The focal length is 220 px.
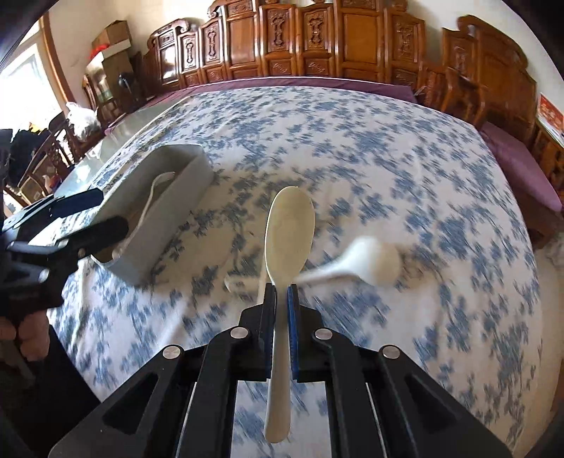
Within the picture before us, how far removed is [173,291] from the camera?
8.37 inches

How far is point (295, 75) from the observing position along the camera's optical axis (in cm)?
100.9

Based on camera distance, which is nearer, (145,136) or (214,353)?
(214,353)

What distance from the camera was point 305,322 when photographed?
90 mm

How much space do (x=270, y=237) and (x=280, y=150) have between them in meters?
0.223

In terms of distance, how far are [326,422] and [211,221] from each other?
25.2cm

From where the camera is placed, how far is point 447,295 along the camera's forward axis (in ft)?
0.557

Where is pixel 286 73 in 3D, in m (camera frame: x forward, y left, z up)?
(1.015, -0.032, 0.972)

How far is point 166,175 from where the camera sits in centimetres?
30.4

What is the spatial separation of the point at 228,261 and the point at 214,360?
16.9 cm

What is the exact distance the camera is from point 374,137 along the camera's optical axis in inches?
13.06

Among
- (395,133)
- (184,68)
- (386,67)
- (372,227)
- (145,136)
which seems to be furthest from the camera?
(184,68)

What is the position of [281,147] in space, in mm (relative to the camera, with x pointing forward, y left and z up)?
(335, 0, 148)

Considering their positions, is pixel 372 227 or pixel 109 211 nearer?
pixel 372 227

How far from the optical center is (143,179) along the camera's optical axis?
29.9 cm

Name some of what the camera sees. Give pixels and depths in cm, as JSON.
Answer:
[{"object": "white ceramic soup spoon", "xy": [366, 262], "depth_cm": 18.2}, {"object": "wrinkled white cloth", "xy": [405, 169], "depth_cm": 27.9}, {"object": "cream plastic rice paddle", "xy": [289, 232], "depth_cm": 16.0}]

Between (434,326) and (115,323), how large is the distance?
35.2 centimetres

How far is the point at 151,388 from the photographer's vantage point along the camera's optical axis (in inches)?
1.97
